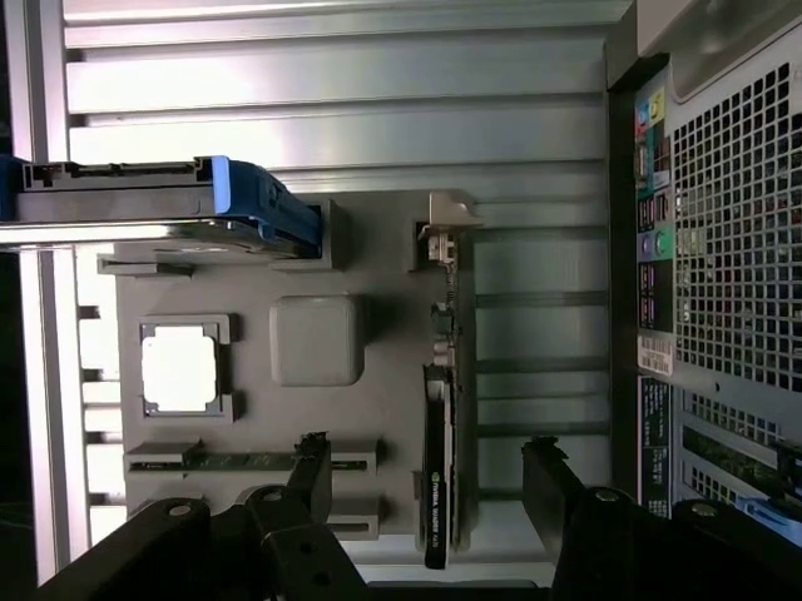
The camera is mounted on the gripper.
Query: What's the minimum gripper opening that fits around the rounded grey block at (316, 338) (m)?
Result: Approximately 0.03 m
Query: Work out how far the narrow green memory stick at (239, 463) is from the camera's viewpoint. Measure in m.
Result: Approximately 0.28 m
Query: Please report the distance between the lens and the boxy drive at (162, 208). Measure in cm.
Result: Approximately 15 cm
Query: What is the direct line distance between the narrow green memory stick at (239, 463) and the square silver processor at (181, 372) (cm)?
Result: Approximately 6 cm
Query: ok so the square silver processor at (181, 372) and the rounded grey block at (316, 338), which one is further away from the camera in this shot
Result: The square silver processor
